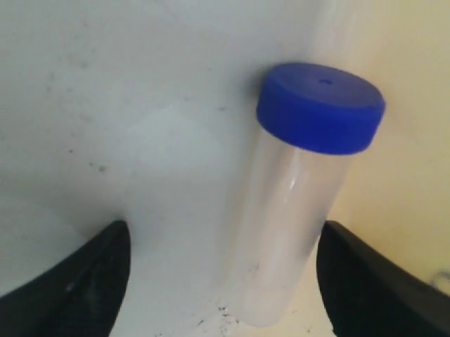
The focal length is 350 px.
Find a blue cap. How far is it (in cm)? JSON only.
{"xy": [320, 106], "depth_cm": 8.4}
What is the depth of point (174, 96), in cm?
9.0
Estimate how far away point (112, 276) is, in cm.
10.4
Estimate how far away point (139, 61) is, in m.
0.083
